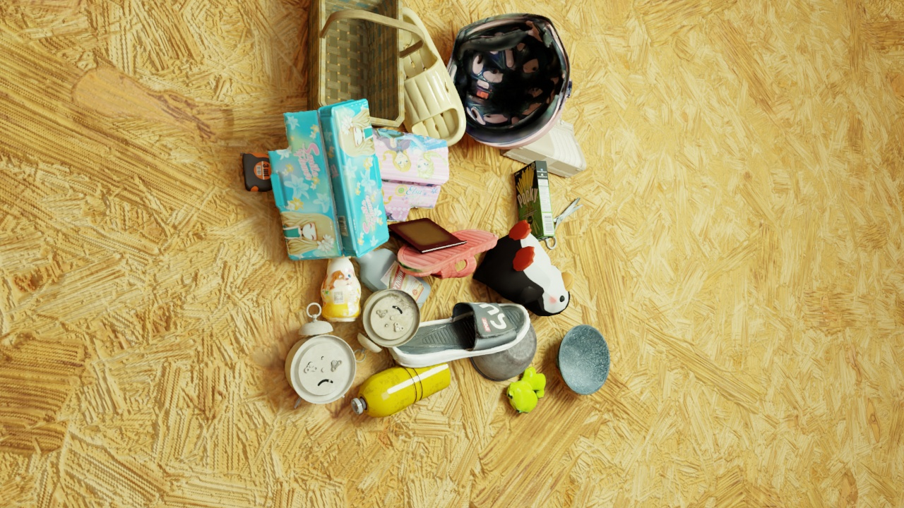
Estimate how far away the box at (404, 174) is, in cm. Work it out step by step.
Edges: (400, 131), (400, 221)
Physical size across the line of sight: about 14.9 cm
Apparent size = 221 - 131 = 90 px
Focal length: about 650 px
Depth = focal length * physical size / apparent size = 650 * 14.9 / 90 = 107.6 cm
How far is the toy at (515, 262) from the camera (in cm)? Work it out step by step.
Edges: (497, 241), (565, 309)
Physical size across the line of sight: about 18.1 cm
Apparent size = sqrt((565 - 497)^2 + (309 - 241)^2) = 96 px
Depth = focal length * physical size / apparent size = 650 * 18.1 / 96 = 122.6 cm
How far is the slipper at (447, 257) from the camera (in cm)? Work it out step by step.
Edges: (399, 265), (497, 240)
Physical size across the line of sight: about 17.5 cm
Apparent size = sqrt((497 - 399)^2 + (265 - 240)^2) = 101 px
Depth = focal length * physical size / apparent size = 650 * 17.5 / 101 = 112.6 cm
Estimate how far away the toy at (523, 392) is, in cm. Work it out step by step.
Edges: (511, 405), (544, 375)
Physical size across the line of sight: about 8.4 cm
Apparent size = sqrt((544 - 511)^2 + (405 - 375)^2) = 45 px
Depth = focal length * physical size / apparent size = 650 * 8.4 / 45 = 121.3 cm
